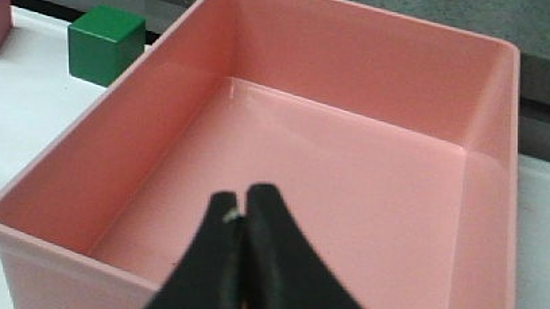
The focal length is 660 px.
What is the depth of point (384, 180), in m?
0.504
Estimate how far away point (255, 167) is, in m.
0.498
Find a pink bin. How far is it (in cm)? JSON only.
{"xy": [376, 114], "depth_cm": 56.3}
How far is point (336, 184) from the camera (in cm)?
49.3
